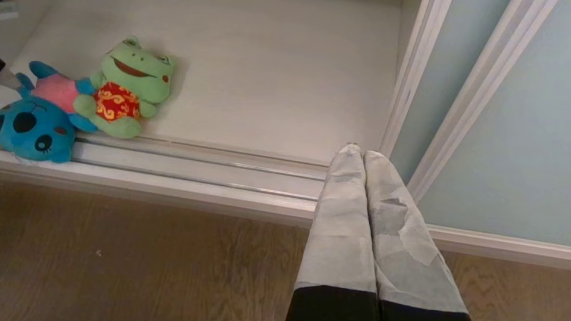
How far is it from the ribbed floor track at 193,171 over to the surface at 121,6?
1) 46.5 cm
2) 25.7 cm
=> 1) 46.5 cm
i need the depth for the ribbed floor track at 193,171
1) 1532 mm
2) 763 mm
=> 2) 763 mm
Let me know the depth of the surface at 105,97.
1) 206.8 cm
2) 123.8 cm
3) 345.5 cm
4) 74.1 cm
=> 4) 74.1 cm
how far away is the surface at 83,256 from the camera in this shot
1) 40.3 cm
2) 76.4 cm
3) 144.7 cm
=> 2) 76.4 cm
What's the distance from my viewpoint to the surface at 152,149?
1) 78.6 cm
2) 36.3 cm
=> 1) 78.6 cm
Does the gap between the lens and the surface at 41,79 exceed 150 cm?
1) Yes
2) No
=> 2) No
